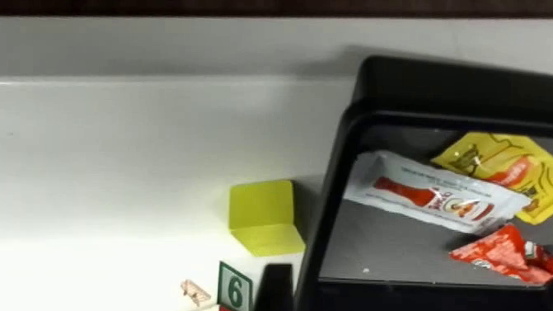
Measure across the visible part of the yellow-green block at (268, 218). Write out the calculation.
Physical size ≈ 3.2 cm
Endpoints: (228, 223), (295, 215)
Size in pixels = √((295 - 228)² + (223 - 215)²) = 67 px
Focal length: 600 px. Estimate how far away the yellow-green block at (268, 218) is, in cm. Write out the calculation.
Depth = focal length · physical size / size in pixels = 600 · 3.2 / 67 = 28.7 cm
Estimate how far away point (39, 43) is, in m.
0.24
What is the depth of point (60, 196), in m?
0.28
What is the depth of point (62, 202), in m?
0.29
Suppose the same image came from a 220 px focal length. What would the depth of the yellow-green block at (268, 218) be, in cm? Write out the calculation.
Depth = focal length · physical size / size in pixels = 220 · 3.2 / 67 = 10.5 cm
